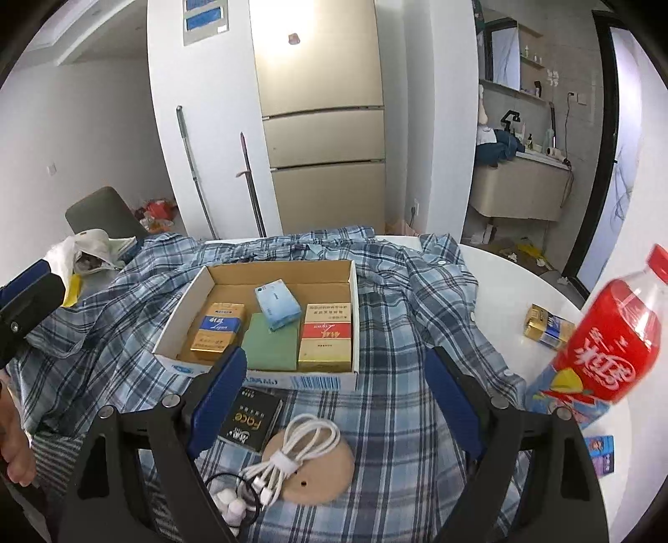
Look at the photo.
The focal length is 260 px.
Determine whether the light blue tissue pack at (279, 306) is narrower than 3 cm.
nope
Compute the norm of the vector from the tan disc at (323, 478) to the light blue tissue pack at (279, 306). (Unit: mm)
~207 mm
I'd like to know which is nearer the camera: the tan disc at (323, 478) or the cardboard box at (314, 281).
the tan disc
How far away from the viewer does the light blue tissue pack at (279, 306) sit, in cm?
~31.6 cm
